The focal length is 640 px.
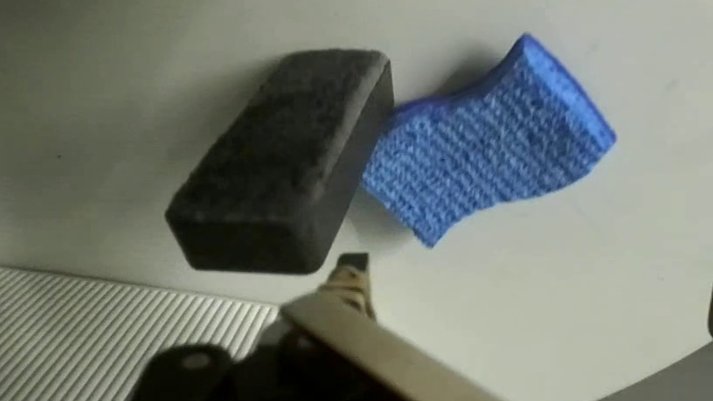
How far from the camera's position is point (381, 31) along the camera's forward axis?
0.950 ft

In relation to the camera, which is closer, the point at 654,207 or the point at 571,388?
the point at 654,207

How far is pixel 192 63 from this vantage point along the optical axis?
12.85 inches

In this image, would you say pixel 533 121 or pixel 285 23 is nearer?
pixel 533 121

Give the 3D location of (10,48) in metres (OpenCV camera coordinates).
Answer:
(-0.178, -0.079, 0.352)

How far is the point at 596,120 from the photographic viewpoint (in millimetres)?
267

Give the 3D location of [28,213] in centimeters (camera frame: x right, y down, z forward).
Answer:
(-20.4, 0.8, 42.6)

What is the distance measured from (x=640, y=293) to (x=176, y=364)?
11.70 inches

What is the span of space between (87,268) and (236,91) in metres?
0.19

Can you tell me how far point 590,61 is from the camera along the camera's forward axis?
0.27m

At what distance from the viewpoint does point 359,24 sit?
0.29 metres

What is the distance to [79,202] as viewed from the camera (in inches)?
15.99

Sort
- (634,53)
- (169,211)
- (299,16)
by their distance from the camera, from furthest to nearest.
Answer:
(299,16) > (634,53) > (169,211)

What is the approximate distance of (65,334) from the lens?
1.311 feet

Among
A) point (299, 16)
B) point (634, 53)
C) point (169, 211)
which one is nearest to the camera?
point (169, 211)

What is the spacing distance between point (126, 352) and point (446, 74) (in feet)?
0.79

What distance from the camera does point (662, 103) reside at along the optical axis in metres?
0.27

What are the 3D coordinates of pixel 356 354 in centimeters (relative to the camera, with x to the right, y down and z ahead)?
(0.0, 2.4, 10.2)

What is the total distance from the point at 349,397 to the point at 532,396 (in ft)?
1.12

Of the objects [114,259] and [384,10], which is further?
[114,259]

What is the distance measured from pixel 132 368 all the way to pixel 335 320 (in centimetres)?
29.5

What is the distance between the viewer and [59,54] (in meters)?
0.34
